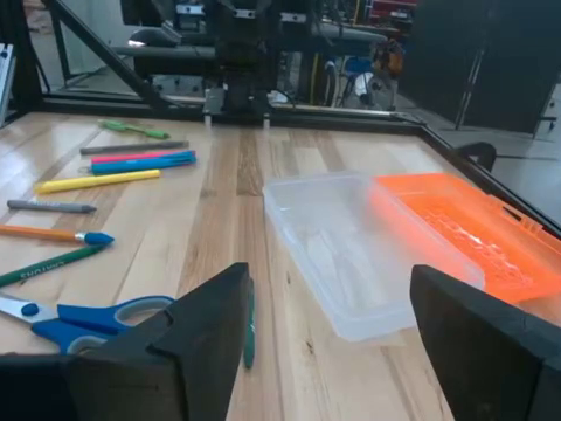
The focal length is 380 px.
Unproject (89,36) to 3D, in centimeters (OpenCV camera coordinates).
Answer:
(-31.5, -28.7, 63.7)

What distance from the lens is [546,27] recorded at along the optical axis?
3.467 metres

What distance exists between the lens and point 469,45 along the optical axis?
3777 mm

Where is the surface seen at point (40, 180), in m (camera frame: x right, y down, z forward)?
(-0.286, -0.035, 0.460)

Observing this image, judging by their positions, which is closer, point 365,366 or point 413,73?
point 365,366

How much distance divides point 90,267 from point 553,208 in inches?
120.13

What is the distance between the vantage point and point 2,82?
60.8cm

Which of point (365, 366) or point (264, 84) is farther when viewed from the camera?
point (264, 84)

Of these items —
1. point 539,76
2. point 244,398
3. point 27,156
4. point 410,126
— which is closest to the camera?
point 244,398

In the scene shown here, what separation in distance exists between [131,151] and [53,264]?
273 millimetres

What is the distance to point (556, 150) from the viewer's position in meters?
3.707

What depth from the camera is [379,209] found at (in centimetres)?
44.2

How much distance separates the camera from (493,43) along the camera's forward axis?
3.610 m

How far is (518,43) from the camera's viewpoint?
11.720 ft

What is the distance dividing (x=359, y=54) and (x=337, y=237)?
3.094 feet

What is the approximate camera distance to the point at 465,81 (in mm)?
3865

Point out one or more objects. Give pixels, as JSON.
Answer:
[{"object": "clear tray", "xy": [341, 260]}]

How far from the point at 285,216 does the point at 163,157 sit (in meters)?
0.204
